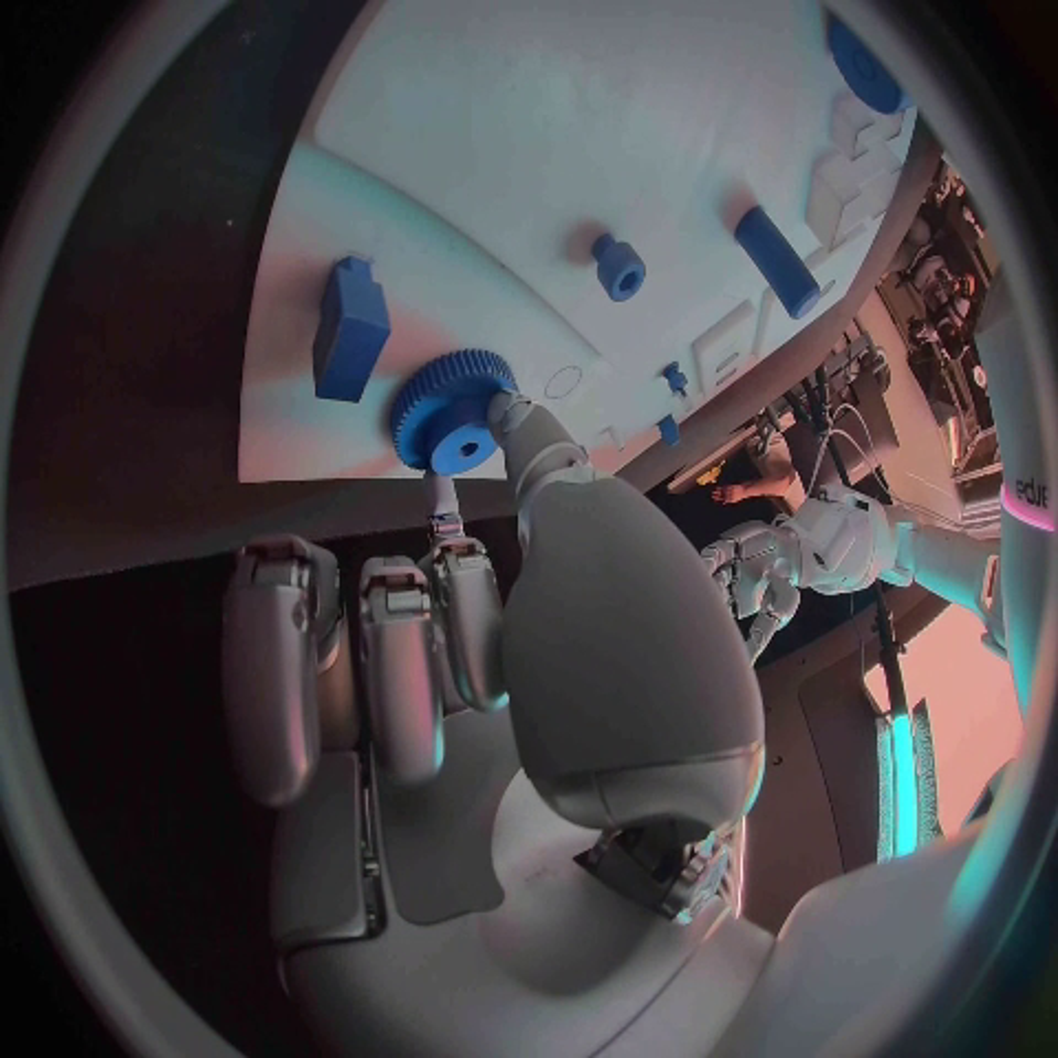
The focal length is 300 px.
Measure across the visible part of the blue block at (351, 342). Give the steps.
True size ≈ 3.0 cm
Endpoints: (342, 399), (365, 260)
Size in pixels = √((365 - 342)² + (399 - 260)²) = 141 px
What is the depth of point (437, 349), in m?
0.098
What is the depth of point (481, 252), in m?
0.073
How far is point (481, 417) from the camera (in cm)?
11.6
